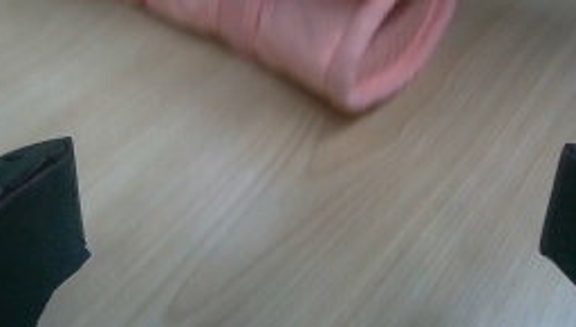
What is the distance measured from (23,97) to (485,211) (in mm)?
161

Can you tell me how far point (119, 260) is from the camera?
13.5 centimetres

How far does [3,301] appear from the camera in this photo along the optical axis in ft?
0.216

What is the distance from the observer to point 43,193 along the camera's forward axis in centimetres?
7.3

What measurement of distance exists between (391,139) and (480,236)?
0.137 ft

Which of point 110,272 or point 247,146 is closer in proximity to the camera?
point 110,272

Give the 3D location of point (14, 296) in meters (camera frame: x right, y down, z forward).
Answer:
(-0.039, 0.019, 0.068)

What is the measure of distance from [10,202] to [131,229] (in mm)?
77

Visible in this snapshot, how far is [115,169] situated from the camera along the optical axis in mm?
154

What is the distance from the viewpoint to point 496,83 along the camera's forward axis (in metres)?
0.185

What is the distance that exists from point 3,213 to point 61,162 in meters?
0.015

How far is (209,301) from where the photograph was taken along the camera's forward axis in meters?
0.129

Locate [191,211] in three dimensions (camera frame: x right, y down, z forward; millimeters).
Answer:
(-29, 14, 146)

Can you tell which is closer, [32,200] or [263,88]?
[32,200]

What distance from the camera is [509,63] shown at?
0.192 metres

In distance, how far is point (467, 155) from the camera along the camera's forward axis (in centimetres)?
16.3

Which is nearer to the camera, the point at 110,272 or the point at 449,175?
the point at 110,272

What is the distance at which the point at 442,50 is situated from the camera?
19.6cm

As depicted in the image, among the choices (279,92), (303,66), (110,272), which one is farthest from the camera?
(279,92)

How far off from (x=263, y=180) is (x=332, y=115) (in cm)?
3.7

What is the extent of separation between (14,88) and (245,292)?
116mm

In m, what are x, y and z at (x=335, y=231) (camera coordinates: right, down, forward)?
(0.014, 0.020, 0.144)

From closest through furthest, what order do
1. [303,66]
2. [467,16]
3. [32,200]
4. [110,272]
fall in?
[32,200], [110,272], [303,66], [467,16]
